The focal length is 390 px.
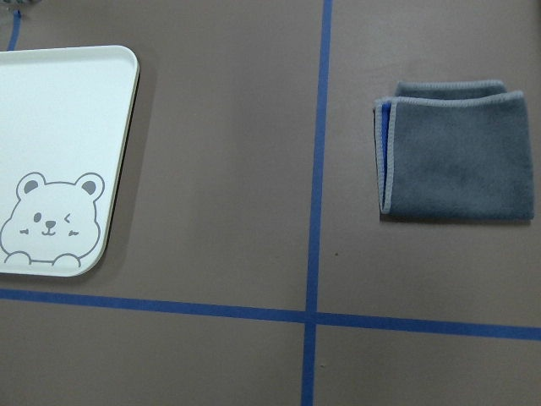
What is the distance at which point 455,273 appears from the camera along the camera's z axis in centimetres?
33.3

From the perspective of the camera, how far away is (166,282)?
37.0 cm

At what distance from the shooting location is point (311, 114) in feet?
1.307

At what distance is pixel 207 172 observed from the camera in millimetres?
397

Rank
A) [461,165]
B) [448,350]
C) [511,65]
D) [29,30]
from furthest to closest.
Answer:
[29,30] > [511,65] > [461,165] > [448,350]

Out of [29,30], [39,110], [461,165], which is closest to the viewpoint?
[461,165]

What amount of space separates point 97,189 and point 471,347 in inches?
14.91

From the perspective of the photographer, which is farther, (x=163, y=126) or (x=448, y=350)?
(x=163, y=126)

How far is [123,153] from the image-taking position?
419 millimetres

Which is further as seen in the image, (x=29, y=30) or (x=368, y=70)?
(x=29, y=30)

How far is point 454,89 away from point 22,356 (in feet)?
1.586

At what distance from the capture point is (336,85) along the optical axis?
1.325ft

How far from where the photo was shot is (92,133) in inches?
16.98

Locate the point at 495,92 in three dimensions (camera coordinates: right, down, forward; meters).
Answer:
(0.210, -0.102, 0.365)

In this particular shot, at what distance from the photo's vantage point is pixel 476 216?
0.339 m

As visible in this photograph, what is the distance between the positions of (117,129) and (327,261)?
0.267m

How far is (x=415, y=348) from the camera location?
1.053 ft

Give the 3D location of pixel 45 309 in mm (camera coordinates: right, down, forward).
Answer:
(-221, 106, 380)

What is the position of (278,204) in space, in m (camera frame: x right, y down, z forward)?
(0.007, 0.002, 0.376)

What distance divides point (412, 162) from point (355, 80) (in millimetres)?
109

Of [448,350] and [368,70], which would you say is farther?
[368,70]

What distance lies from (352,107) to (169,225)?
8.57 inches

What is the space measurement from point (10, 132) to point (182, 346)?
1.051 feet
